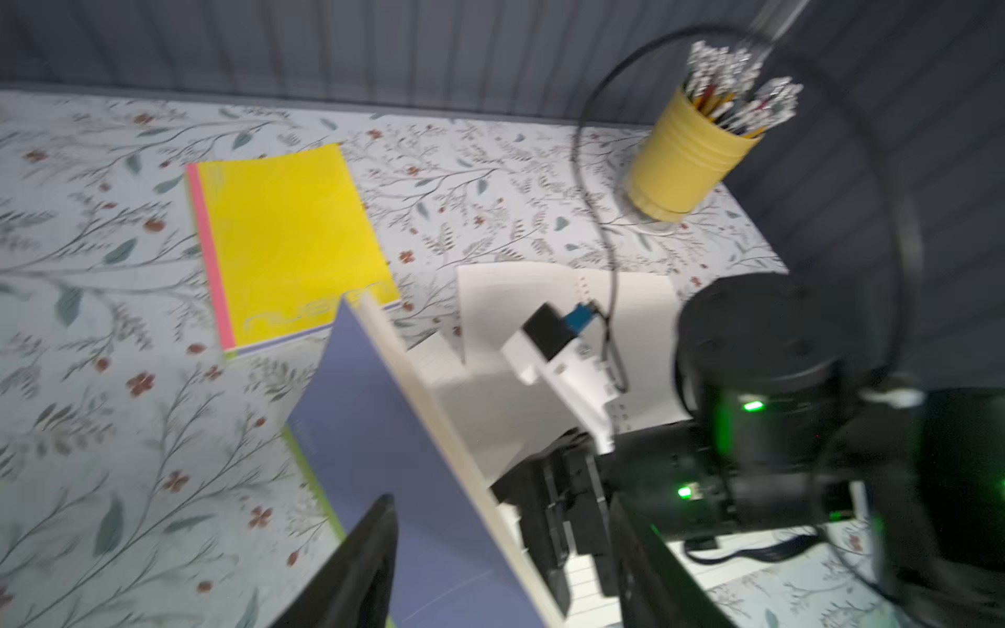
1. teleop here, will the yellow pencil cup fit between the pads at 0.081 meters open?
No.
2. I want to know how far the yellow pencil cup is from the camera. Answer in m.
0.430
